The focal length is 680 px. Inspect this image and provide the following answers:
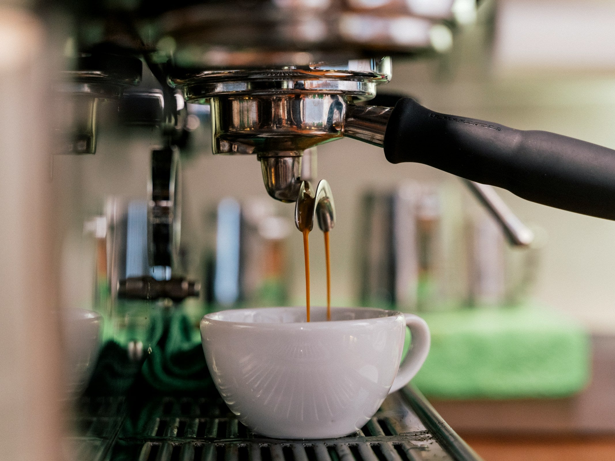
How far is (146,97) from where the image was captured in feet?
1.08

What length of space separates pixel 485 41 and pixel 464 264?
0.42m

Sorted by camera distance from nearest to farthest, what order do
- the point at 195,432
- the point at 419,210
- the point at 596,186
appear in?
the point at 596,186, the point at 195,432, the point at 419,210

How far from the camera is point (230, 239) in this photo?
4.27ft

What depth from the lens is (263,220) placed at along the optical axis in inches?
52.1

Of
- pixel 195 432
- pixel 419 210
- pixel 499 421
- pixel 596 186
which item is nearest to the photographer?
pixel 596 186

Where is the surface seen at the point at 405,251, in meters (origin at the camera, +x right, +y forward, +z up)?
(0.19, 1.29, -0.04)

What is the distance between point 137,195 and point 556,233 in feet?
3.98

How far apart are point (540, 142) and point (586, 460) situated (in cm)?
93

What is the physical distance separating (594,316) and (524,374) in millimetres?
437

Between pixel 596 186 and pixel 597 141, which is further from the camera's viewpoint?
pixel 597 141

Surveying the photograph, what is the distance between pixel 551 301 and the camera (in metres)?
1.43

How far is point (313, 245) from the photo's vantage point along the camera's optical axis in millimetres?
1444

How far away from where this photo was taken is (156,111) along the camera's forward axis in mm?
352

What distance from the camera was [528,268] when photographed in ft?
4.52

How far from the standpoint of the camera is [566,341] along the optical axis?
1.07 metres

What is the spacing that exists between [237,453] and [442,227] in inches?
42.2

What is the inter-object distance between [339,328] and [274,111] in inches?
3.9

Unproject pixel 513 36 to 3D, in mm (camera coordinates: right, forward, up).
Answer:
(336, 1107, 316)

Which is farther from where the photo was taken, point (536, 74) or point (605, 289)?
point (605, 289)

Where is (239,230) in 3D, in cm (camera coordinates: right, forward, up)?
(-13, 130, 0)

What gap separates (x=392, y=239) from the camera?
1.31 meters

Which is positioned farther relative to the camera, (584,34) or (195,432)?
(584,34)
